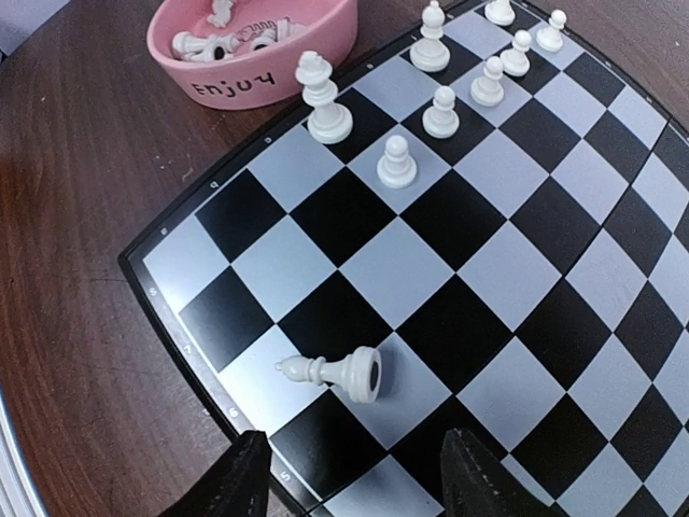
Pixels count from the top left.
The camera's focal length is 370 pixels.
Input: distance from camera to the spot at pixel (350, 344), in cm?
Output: 13 centimetres
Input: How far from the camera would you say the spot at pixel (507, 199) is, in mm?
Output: 139 millimetres
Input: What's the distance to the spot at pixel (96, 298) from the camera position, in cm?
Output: 16 centimetres
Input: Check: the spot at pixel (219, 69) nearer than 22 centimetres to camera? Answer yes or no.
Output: yes
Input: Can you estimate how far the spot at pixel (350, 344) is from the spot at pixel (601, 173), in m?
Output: 0.13 metres
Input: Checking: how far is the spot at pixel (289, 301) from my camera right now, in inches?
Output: 5 inches
